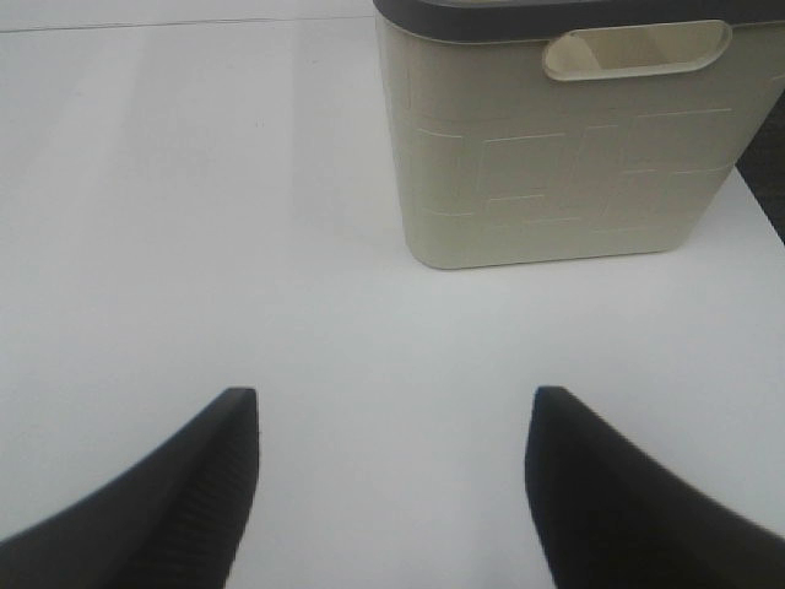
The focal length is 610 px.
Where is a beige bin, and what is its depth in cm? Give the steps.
Pixel: (564, 160)
Endpoints: (391, 134), (754, 134)
Span in the image = 754 − 391 = 363 px
Real span ≈ 21.9 cm
Distance from the camera = focal length × real span / span in the image = 610 × 21.9 / 363 = 36.8 cm
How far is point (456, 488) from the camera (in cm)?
36.5
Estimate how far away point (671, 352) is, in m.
0.422
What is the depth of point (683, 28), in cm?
33.3
